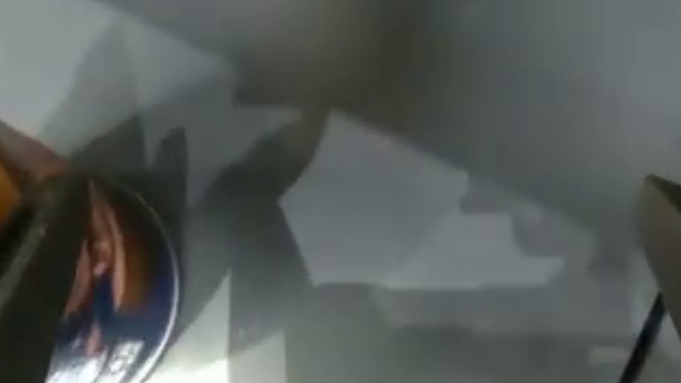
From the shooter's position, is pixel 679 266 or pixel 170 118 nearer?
pixel 679 266

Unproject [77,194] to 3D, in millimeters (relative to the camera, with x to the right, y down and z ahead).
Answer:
(-43, 0, 117)

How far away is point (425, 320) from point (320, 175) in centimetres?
5.2

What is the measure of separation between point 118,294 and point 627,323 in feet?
0.447

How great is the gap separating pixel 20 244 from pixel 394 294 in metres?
0.123

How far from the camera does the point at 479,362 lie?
20.0cm

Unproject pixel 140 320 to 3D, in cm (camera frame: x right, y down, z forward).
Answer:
(-5.0, 3.2, 17.7)

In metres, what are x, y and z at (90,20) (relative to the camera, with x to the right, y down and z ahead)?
(-0.081, -0.055, 0.232)

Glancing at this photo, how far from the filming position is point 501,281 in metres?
0.206

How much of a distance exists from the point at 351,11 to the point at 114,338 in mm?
125

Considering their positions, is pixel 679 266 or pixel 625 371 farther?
pixel 625 371

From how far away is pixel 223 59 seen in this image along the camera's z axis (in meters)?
0.227

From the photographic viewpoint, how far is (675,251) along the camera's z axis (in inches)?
4.30

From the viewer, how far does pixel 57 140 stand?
0.726 ft

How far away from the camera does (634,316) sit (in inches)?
7.96

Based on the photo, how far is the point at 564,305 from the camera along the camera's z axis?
0.668 feet

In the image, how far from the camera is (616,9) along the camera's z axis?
0.748 ft

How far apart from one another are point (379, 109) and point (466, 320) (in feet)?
0.223

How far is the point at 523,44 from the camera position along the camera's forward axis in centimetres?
22.5

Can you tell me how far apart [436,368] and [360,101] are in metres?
0.082

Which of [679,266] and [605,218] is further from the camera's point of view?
[605,218]
